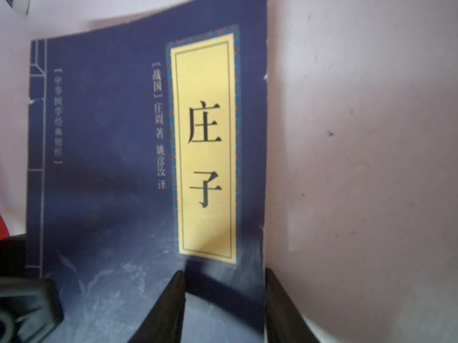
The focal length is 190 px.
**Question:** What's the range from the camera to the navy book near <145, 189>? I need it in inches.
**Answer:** Its depth is about 4.2 inches.

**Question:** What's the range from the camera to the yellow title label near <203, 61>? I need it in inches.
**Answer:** Its depth is about 3.5 inches.

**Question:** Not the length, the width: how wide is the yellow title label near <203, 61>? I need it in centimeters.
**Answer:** Maybe 3.1 centimeters.

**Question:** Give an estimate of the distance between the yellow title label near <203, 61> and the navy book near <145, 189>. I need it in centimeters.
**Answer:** Somewhere around 6.8 centimeters.

